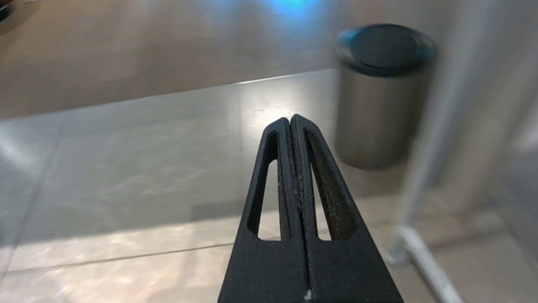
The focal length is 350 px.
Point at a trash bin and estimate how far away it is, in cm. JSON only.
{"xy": [384, 51], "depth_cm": 78.2}
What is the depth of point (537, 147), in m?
0.93
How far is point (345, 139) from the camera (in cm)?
94.2
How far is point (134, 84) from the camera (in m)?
1.30
